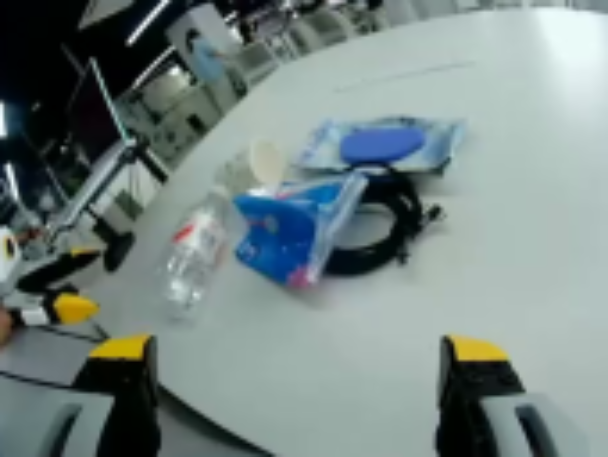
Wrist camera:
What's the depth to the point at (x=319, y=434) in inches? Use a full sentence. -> Relative to the camera, the point at (x=319, y=434) sits at a depth of 5.6 inches.
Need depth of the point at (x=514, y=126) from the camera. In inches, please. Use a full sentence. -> The point at (x=514, y=126) sits 9.0 inches from the camera.
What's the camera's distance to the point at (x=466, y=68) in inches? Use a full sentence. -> The scene depth at the point at (x=466, y=68) is 14.3 inches.
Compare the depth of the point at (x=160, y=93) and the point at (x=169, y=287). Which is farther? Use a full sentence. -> When the point at (x=160, y=93) and the point at (x=169, y=287) are compared by camera distance, the farther is the point at (x=160, y=93).
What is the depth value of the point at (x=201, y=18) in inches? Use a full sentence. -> The distance between the lens and the point at (x=201, y=18) is 140.5 inches.
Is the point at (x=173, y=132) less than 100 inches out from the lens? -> No.
